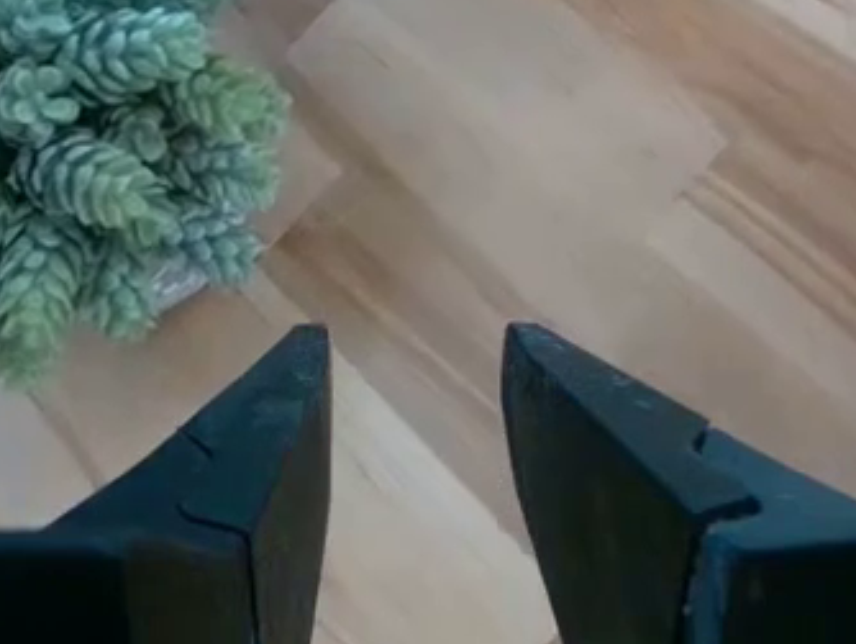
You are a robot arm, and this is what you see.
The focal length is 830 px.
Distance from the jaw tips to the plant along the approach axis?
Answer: 0.078m.
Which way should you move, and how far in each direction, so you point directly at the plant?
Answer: Left by 0.085m, up by 0.014m.
